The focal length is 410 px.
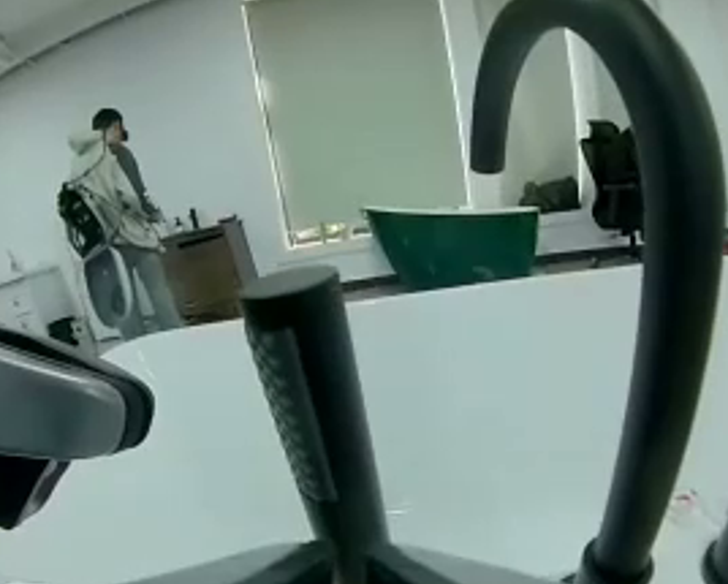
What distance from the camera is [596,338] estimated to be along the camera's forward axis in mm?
848

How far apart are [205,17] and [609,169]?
3.559 metres

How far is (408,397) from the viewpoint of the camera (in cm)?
83.6

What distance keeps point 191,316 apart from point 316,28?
2.690 meters

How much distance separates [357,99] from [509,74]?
351.4 centimetres

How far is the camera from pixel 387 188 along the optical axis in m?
3.609

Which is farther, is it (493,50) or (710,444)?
(710,444)

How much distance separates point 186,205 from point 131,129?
88.2 cm

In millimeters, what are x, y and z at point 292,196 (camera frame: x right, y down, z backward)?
(-633, -856, -3617)

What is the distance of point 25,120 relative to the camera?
3.252 meters

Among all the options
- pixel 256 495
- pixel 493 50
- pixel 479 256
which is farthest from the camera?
pixel 479 256

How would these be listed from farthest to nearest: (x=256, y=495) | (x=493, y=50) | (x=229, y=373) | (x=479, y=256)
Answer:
(x=479, y=256), (x=229, y=373), (x=256, y=495), (x=493, y=50)

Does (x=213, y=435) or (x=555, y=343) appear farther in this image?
(x=555, y=343)

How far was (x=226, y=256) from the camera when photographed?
10.632ft

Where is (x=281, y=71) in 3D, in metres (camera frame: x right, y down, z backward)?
(-0.684, -1.905, -3.326)

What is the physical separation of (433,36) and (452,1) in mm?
356

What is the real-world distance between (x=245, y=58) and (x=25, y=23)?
83.80 inches

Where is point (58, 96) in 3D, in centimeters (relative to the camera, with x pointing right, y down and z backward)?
(-286.8, -196.6, -321.8)

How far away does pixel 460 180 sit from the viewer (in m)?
3.591

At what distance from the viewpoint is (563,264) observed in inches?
138.10

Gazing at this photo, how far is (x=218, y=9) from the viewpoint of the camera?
10.226 ft

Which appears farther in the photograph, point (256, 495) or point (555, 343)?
point (555, 343)

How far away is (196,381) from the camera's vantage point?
0.736 metres
